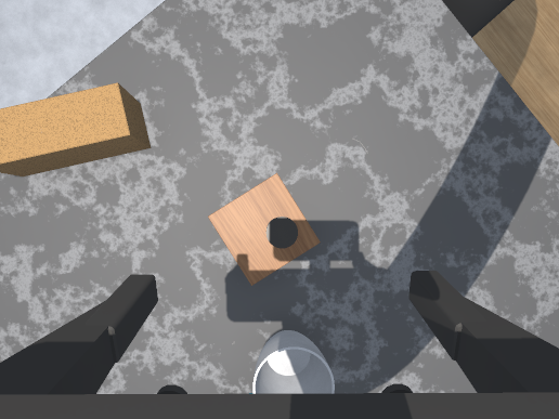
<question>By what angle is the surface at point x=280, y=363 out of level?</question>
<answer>0°</answer>
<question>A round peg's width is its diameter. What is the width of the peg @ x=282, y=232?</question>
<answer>3 centimeters</answer>
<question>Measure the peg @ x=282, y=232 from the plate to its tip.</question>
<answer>5 centimeters</answer>
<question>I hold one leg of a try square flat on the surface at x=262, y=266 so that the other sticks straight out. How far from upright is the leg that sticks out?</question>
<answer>0°</answer>
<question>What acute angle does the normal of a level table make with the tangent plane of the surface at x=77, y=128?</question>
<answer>90°</answer>
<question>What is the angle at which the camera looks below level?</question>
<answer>87°</answer>
